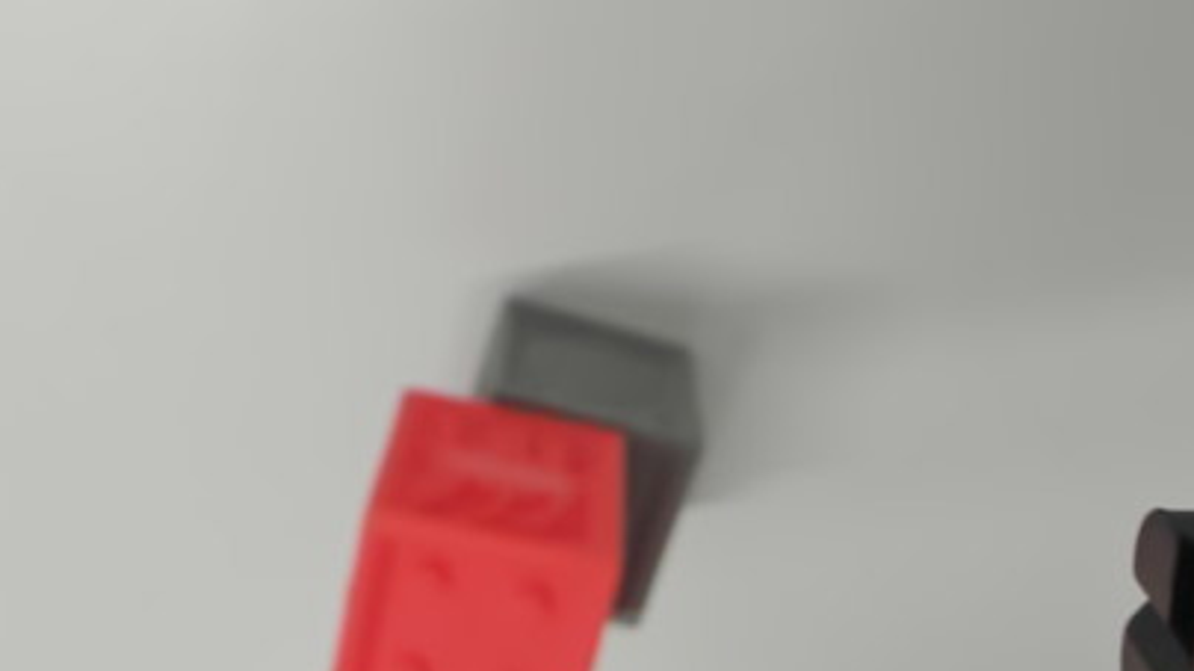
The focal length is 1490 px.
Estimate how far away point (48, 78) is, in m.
0.39
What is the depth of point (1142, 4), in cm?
37.4
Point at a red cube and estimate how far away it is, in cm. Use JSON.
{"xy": [489, 569], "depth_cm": 30.9}
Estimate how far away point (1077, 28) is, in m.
0.38
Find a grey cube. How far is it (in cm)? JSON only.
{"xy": [554, 362], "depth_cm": 37.8}
